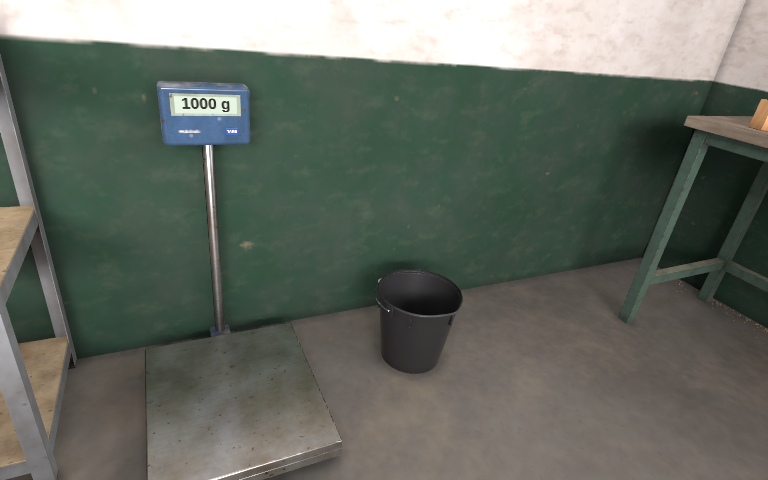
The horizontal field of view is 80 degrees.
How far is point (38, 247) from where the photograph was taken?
4.086 ft

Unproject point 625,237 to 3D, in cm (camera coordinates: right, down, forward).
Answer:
(124.7, -1.3, 238.4)

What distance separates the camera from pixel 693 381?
5.423ft

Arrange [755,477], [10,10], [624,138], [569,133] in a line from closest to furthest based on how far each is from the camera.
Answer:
[10,10]
[755,477]
[569,133]
[624,138]

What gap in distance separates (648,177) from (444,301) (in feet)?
4.410

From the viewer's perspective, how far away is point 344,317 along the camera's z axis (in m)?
1.772

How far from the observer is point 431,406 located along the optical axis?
1418 mm

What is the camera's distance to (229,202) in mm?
1416

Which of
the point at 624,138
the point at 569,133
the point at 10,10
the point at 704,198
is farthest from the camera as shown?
the point at 704,198

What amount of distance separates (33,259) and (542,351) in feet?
5.409

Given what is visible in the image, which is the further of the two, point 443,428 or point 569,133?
point 569,133

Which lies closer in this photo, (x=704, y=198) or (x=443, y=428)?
(x=443, y=428)

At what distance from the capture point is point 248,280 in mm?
1567

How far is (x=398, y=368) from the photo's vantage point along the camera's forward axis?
1.535m

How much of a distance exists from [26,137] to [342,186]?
0.852 meters

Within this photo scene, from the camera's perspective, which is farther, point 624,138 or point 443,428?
point 624,138

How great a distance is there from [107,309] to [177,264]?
0.244m

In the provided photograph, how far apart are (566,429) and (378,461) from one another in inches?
23.20

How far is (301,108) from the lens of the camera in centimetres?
137.9

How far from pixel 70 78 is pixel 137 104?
0.148m

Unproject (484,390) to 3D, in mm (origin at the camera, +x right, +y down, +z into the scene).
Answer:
(327, 490, 1503)

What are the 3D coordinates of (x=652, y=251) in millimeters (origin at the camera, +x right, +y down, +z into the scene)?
(1044, 45, 1796)

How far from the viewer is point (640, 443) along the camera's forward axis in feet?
4.513
